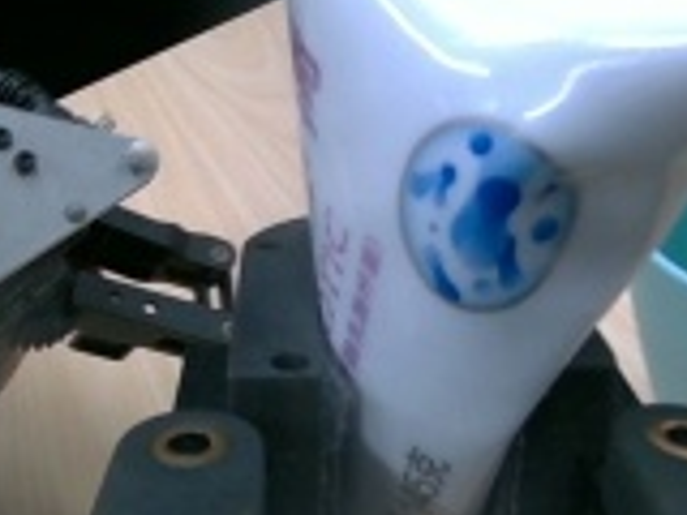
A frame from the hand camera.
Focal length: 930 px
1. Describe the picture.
A close-up shows dark gripper jaws around a shiny white container, above a light wood-grain surface.
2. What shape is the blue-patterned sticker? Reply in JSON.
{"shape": "oval"}
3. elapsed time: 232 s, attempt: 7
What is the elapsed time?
The elapsed time is 232 s.
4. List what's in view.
A white bottle or tube with printing on it, dark gripper jaws, a metal and black mechanical part, a light wood surface and part of a teal object are in view.
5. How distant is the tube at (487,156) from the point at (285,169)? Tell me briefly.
Close to 38.0 centimeters.
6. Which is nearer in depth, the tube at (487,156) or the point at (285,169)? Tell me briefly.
The tube at (487,156).
